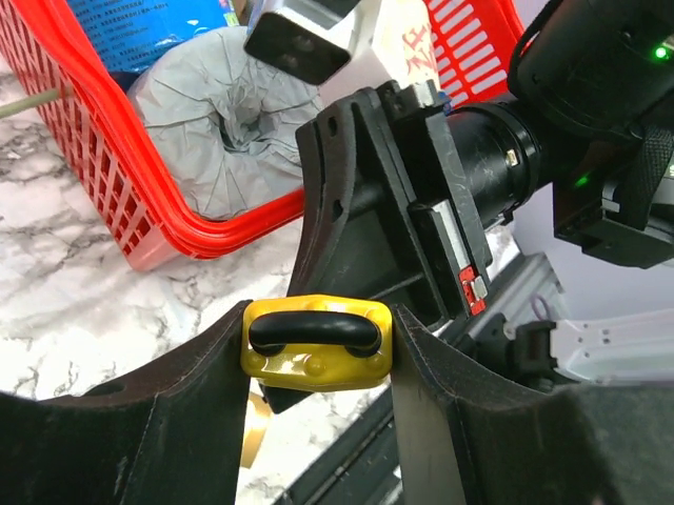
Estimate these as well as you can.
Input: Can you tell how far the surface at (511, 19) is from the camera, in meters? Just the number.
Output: 0.436
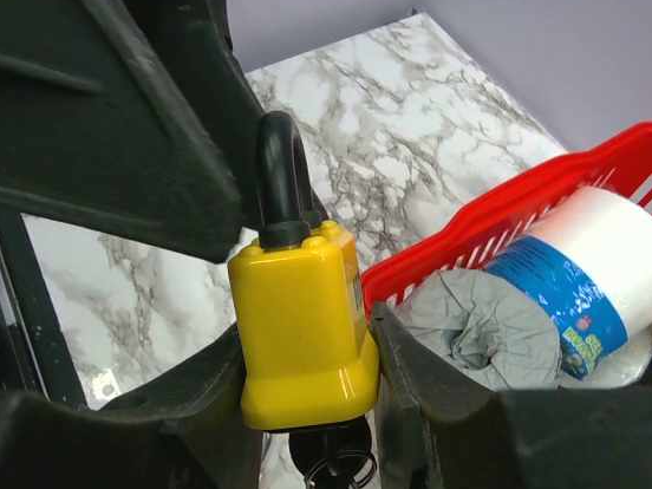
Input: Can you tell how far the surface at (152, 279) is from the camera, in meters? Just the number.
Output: 0.552
